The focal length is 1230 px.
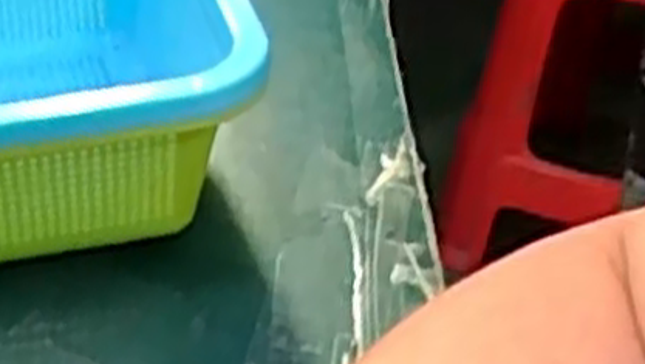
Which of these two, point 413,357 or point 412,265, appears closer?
point 413,357

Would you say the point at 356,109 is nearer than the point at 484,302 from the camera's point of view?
No

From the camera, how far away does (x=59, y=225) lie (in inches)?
16.58

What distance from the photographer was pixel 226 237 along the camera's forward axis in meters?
0.461

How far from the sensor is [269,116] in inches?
20.98

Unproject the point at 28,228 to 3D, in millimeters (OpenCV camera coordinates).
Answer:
(-102, 16, 418)

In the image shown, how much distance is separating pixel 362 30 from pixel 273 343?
0.213m

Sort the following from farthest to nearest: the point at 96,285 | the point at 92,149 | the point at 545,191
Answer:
the point at 545,191
the point at 96,285
the point at 92,149

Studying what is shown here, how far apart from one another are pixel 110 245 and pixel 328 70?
175mm

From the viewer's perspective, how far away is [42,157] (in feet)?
1.278

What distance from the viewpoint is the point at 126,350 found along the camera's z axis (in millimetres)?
411

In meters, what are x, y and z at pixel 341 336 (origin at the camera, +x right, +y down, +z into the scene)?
(0.006, 0.052, 0.418)

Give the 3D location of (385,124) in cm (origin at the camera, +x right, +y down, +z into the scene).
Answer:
(2.6, -2.4, 52.6)

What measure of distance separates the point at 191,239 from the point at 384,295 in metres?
0.075

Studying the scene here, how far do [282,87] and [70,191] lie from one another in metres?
0.167

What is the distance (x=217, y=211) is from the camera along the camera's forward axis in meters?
0.471

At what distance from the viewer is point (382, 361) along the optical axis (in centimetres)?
32.2

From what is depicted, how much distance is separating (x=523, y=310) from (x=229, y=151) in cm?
19.5

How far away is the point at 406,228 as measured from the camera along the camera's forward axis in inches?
18.53

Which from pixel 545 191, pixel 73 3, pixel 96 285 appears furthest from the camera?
pixel 545 191

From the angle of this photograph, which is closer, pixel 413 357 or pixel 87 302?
pixel 413 357

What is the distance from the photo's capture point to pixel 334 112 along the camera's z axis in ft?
1.795

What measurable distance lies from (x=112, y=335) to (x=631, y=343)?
177mm
